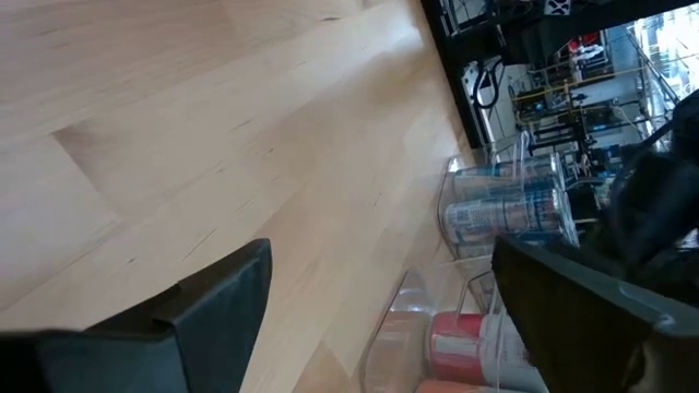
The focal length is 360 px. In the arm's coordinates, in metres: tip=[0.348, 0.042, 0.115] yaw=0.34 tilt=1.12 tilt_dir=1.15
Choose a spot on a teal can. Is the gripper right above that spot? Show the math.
Teal can: pixel (508, 207)
Spot straight below the gripper: (168, 282)
Gap right in the picture ≈ 0.348 m
Gap up in the picture ≈ 0.117 m
Picture right, in the arm's axes = (cos(yaw), sin(yaw)) = (cos(0.34), sin(0.34)) = (0.943, 0.333)
Picture up, in the arm's axes = (-sin(yaw), cos(yaw)) = (-0.333, 0.943)
Move = gap right × picture right + gap up × picture up = 0.348 × (0.943, 0.333) + 0.117 × (-0.333, 0.943) = (0.289, 0.226) m
New position = tip + move = (0.348, 0.042) + (0.289, 0.226) = (0.637, 0.268) m
Distance to move = √(0.289² + 0.226²) = 0.367 m
Lined up (within 0.02 m)? 0.367 ≥ 0.02, so no
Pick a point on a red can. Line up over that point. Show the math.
Red can: pixel (459, 332)
Spot straight below the gripper: (168, 282)
Gap right in the picture ≈ 0.274 m
Gap up in the picture ≈ -0.023 m
Picture right, in the arm's axes = (cos(yaw), sin(yaw)) = (cos(0.34), sin(0.34)) = (0.943, 0.333)
Picture up, in the arm's axes = (-sin(yaw), cos(yaw)) = (-0.333, 0.943)
Move = gap right × picture right + gap up × picture up = 0.274 × (0.943, 0.333) + (-0.023) × (-0.333, 0.943) = (0.266, 0.070) m
New position = tip + move = (0.348, 0.042) + (0.266, 0.070) = (0.614, 0.112) m
Distance to move = √(0.266² + 0.070²) = 0.275 m
Already lined up (within 0.02 m)? 0.275 ≥ 0.02, so no
